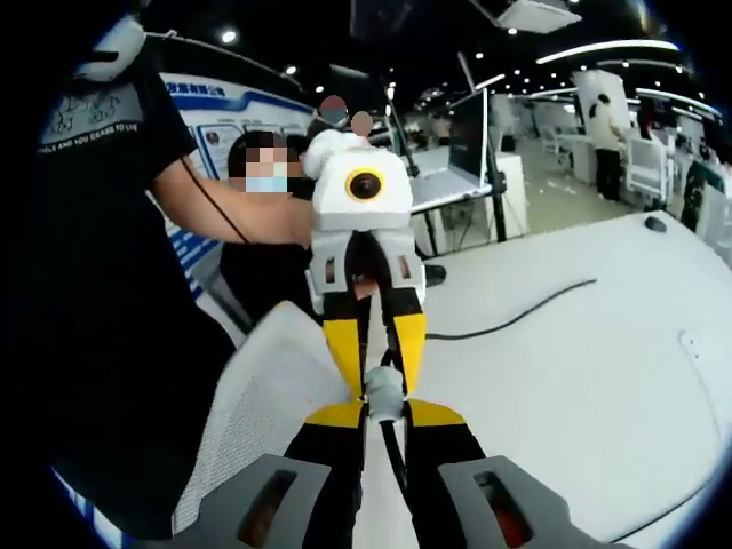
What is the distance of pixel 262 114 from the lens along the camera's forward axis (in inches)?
67.89

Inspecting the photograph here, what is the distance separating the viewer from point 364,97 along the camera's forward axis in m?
1.20

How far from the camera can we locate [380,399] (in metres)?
0.11

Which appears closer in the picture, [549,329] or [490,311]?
[549,329]

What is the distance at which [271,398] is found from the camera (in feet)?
0.87

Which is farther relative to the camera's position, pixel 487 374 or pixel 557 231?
pixel 557 231

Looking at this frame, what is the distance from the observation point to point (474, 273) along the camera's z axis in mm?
491

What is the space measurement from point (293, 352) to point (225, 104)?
2146 mm

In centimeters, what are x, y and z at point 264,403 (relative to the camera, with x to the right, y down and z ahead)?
(-13.9, 14.9, 25.4)

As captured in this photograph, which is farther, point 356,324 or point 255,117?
point 255,117

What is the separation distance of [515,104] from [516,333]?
515.6cm

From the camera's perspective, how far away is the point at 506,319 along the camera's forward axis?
36.3 centimetres

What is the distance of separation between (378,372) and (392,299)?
0.06 metres

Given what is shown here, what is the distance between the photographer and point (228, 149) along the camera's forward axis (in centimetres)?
135.1

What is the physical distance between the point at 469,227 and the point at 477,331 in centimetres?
217.4

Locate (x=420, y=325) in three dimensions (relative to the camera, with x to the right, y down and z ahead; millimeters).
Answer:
(29, 27, 154)

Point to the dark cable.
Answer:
(394, 448)

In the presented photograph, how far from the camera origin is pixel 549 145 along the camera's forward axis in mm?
2860
